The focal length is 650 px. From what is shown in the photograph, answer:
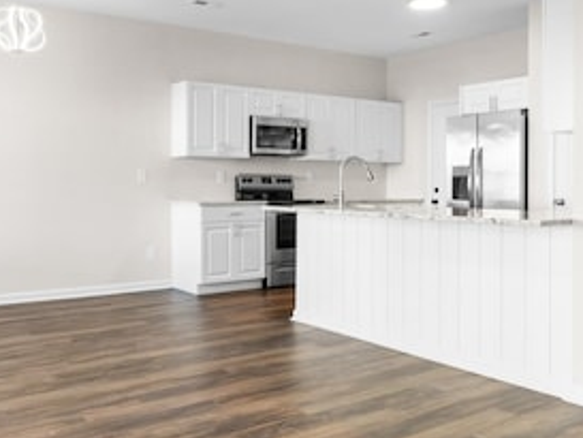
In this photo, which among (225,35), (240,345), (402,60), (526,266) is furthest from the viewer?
(402,60)

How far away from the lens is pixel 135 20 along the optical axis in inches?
238

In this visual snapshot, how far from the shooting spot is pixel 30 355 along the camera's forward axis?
154 inches

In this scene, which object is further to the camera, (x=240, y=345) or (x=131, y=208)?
(x=131, y=208)

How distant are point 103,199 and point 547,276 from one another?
4001 mm

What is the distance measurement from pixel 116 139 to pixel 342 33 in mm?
2632

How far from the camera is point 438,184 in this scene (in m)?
7.65

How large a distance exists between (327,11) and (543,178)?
7.87ft

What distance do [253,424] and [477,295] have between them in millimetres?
1511

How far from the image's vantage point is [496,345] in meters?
3.62

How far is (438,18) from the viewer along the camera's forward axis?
6.23 metres

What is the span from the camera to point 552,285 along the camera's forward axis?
335cm

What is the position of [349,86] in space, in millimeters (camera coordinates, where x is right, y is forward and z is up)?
(672, 7748, 1604)

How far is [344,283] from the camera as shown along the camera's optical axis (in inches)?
180

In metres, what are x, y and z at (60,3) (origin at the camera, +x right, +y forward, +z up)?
(-2.03, 5.45, 1.90)

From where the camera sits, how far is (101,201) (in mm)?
5918

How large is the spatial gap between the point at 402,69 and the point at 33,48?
4.48 metres

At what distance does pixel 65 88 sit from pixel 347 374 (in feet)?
12.1

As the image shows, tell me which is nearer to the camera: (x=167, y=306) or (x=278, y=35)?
(x=167, y=306)

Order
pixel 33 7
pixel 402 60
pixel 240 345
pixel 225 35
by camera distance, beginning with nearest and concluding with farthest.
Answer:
pixel 240 345 → pixel 33 7 → pixel 225 35 → pixel 402 60

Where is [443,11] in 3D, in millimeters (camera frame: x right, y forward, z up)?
(1388, 6001, 1930)

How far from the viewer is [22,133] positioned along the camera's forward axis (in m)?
5.43

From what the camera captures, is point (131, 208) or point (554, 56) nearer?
point (554, 56)
